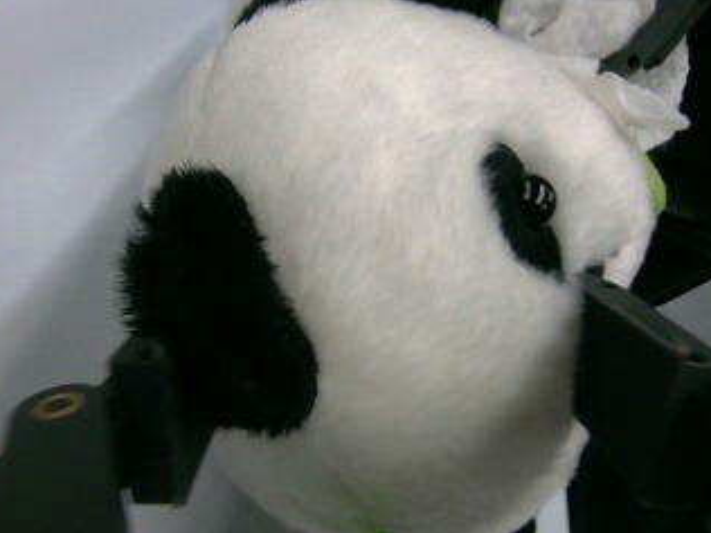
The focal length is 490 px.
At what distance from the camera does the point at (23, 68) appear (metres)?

~0.182 meters

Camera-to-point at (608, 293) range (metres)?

~0.085 meters

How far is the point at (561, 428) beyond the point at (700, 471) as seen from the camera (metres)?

~0.023 meters

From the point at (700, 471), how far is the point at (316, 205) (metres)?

~0.072 meters

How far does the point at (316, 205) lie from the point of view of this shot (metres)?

~0.092 meters

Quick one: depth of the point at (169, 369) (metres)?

~0.072 meters

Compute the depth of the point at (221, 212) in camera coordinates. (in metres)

~0.081 meters

